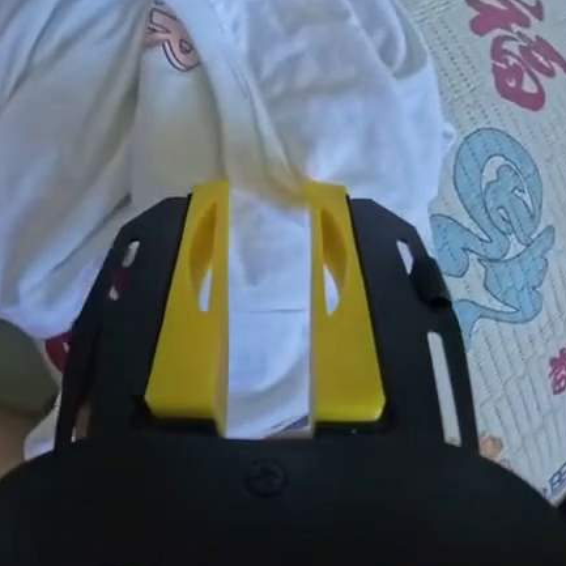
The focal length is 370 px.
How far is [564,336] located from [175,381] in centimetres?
32.7

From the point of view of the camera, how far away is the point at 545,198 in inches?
9.37

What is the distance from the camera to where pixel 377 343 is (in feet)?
0.245

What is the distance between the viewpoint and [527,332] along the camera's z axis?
255 millimetres

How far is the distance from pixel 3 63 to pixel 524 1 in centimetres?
39.7

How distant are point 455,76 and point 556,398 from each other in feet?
0.937

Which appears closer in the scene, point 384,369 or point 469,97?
point 384,369

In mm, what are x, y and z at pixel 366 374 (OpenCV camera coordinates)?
(16, 18, 70)

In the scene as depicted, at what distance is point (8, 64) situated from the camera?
0.147 meters

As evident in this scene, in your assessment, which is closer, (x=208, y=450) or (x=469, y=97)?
(x=208, y=450)

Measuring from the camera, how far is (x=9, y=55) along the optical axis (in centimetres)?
14.6

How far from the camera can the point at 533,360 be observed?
0.261 meters

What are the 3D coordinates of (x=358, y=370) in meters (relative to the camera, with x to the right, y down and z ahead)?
(0.015, 0.017, 0.071)

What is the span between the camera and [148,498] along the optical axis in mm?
49

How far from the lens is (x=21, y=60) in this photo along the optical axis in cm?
14.8

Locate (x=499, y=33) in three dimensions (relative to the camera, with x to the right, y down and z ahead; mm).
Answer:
(173, -181, 209)

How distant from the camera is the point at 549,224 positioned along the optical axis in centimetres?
24.2

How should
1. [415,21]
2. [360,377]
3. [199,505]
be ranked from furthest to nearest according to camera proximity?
[415,21] → [360,377] → [199,505]

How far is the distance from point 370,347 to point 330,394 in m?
0.013

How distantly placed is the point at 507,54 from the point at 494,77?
30 millimetres

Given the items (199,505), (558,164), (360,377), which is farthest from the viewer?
(558,164)

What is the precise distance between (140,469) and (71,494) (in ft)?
0.040
